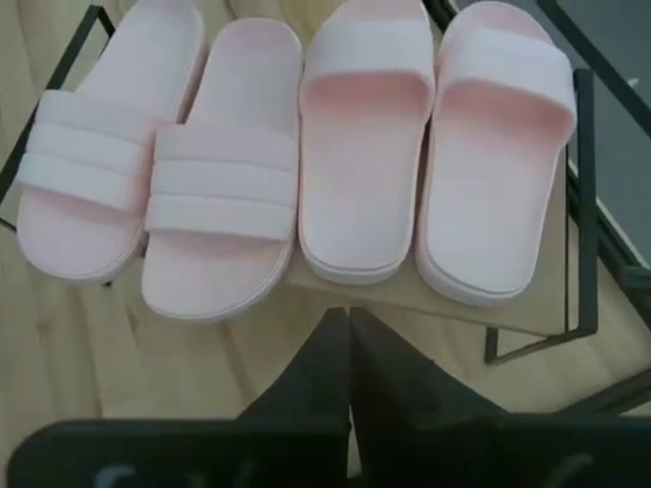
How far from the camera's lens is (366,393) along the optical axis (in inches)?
3.23

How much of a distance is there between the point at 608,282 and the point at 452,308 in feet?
0.880

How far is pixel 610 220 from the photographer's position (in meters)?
0.474

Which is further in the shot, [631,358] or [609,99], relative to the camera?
[609,99]

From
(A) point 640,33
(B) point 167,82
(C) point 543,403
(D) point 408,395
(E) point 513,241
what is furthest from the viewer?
(A) point 640,33

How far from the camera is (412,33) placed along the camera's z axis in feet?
1.040

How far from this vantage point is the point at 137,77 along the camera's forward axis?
1.100 ft

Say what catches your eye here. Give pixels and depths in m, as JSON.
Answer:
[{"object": "shelf", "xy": [516, 315], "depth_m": 0.296}]

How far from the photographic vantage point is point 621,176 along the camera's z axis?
1.442m

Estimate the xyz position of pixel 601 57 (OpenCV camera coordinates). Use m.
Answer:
(0.997, -0.675, 1.620)

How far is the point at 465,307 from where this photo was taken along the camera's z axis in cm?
29.8

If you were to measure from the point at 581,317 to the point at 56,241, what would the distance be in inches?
13.76

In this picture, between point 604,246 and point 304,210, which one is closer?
point 304,210

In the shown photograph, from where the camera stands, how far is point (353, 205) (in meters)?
0.296

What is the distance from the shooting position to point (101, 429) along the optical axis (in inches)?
1.33

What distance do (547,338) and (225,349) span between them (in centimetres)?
28.8

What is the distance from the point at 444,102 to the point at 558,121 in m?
0.080

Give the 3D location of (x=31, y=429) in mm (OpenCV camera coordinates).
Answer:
(-286, 180, 411)
